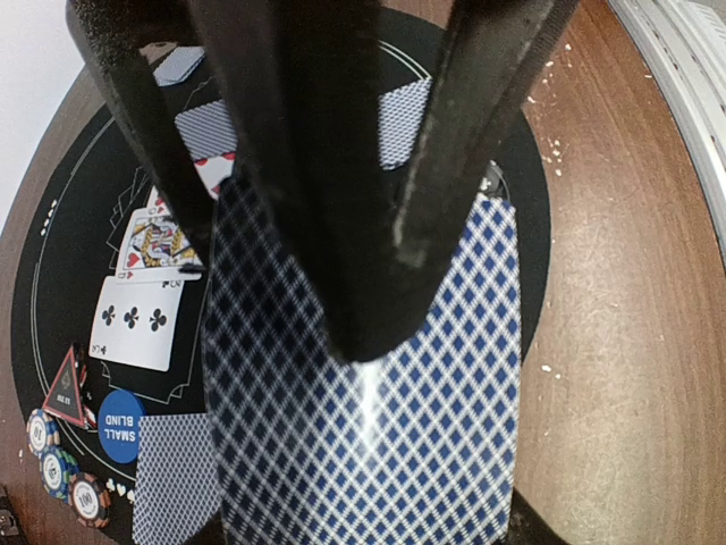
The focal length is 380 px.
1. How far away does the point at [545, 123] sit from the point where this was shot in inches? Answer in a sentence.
The camera is 8.5 inches from the point at [545, 123].
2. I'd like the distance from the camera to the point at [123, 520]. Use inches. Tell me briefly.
Depth: 7.1 inches.
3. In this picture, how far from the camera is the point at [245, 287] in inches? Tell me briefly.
Maybe 2.4 inches.
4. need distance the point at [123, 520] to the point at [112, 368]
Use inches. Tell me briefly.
~4.1 inches
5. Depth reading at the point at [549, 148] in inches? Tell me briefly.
Approximately 8.2 inches.
